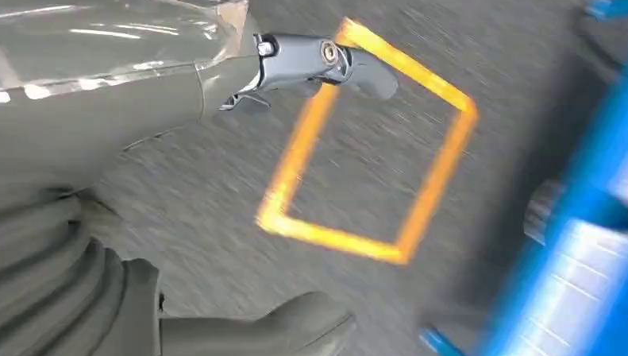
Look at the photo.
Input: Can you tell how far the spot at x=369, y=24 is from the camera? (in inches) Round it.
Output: about 28 inches
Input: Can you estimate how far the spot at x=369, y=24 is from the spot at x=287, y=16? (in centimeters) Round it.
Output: about 17 centimeters
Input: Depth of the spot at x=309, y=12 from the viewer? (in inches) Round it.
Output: about 26 inches
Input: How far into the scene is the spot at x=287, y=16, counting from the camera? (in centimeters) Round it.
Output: about 65 centimeters
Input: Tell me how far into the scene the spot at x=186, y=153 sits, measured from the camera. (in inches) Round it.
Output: about 24 inches
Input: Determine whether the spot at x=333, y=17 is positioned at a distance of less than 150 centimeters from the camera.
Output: yes
